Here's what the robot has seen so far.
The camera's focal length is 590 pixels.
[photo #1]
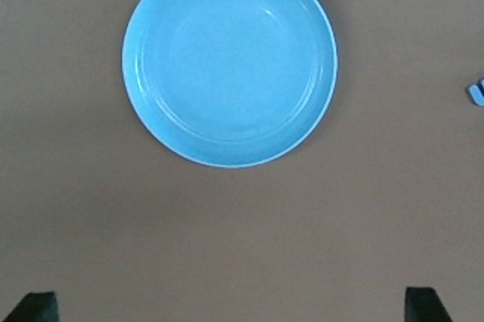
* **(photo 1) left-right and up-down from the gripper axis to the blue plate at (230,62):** left by 3.0 centimetres, then up by 4.5 centimetres
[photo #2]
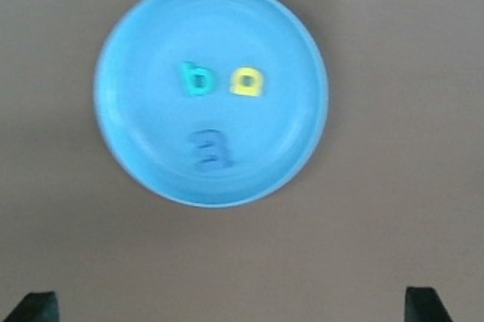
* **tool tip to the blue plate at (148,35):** 37.2 centimetres
